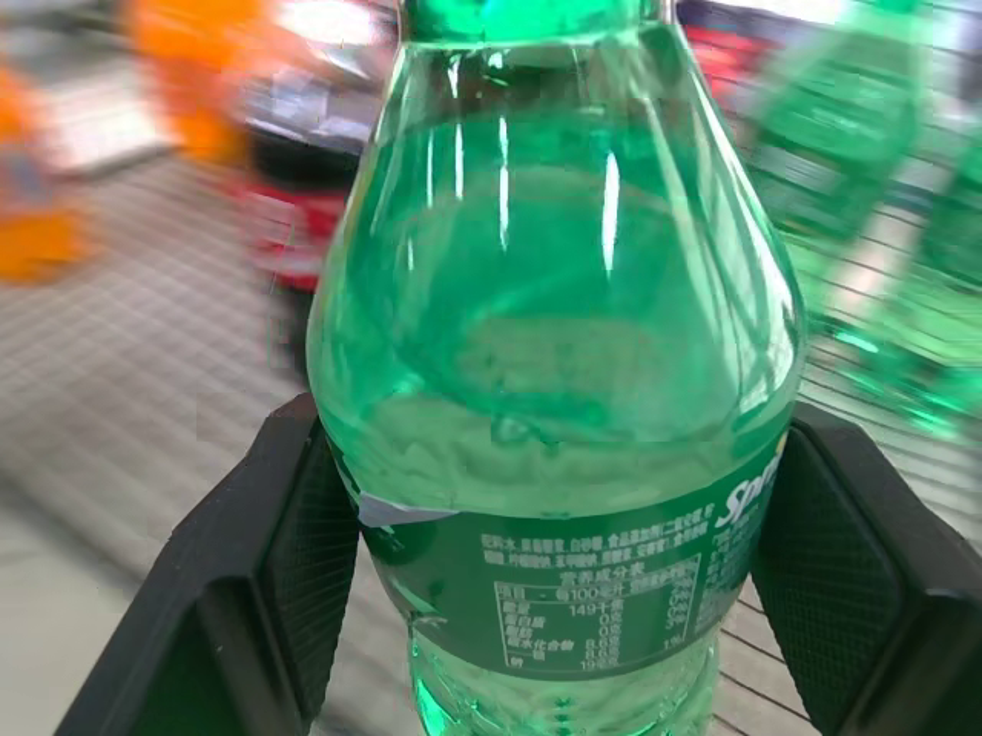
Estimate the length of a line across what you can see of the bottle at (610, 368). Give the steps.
Physical size ≈ 5.3 cm
Opposite edges: (309, 368), (800, 368)
Size in the image = 800 - 309 = 491 px
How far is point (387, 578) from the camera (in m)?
0.07
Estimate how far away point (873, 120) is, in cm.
20.4
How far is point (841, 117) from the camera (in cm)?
20.6
